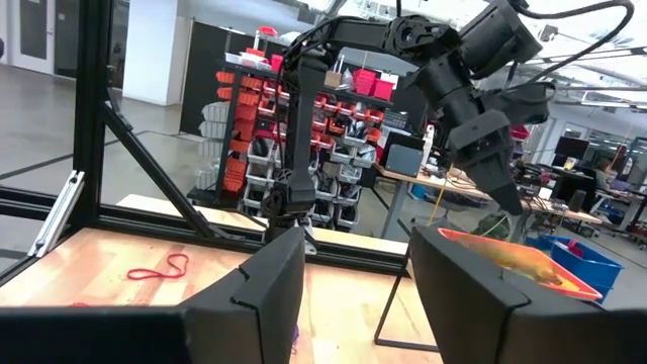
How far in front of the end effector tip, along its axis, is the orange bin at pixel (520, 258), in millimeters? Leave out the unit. 277
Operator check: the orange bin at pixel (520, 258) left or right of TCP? right
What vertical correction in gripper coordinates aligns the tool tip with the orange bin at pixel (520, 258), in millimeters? 190 down
